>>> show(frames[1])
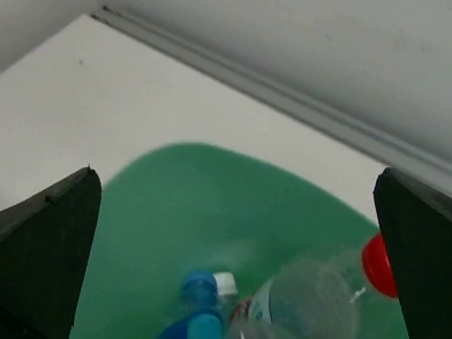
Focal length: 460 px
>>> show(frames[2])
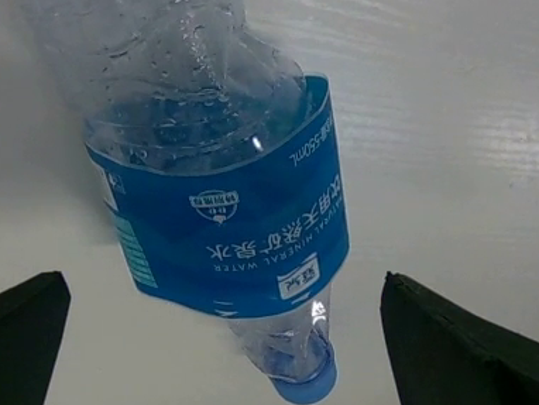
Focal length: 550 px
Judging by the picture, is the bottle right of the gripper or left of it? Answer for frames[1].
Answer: right
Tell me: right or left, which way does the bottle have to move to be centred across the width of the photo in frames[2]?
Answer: right
